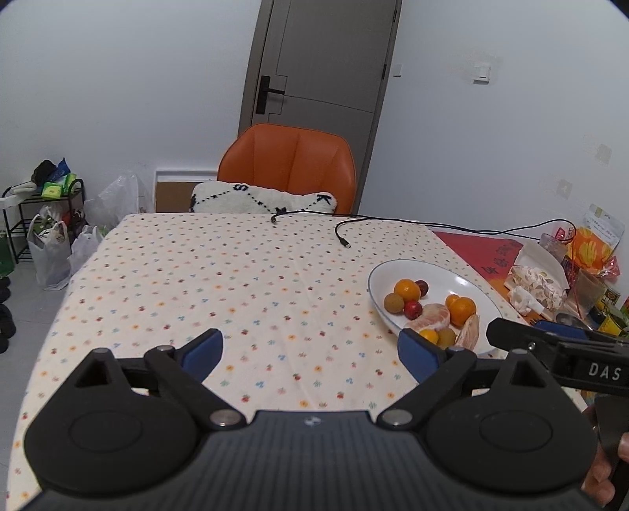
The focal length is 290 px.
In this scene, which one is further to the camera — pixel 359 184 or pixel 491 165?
pixel 359 184

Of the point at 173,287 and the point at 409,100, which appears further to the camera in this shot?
the point at 409,100

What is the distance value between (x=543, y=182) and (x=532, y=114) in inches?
10.56

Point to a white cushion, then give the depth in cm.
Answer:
(264,200), 92.5 cm

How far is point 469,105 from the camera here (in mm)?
1048

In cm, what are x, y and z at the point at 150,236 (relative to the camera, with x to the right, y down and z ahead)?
(-28.5, -4.7, 45.7)

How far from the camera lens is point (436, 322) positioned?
1.136 ft

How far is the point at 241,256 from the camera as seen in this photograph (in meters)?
0.453

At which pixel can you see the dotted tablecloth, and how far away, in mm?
(220, 283), 384 mm

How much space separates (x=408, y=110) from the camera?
1471mm

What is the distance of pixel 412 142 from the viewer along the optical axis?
147.1 centimetres

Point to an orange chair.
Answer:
(289,168)

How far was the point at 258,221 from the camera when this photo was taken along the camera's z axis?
22.98 inches

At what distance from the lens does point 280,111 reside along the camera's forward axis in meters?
1.590

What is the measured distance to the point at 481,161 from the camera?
1036 mm

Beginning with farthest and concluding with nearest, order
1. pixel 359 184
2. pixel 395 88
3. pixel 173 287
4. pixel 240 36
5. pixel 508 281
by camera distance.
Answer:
pixel 359 184
pixel 395 88
pixel 240 36
pixel 508 281
pixel 173 287

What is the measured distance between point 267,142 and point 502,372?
1042mm

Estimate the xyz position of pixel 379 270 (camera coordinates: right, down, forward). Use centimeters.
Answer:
(9.5, 1.1, 41.3)

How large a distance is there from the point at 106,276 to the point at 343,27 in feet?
6.157

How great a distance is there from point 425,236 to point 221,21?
5.322 ft
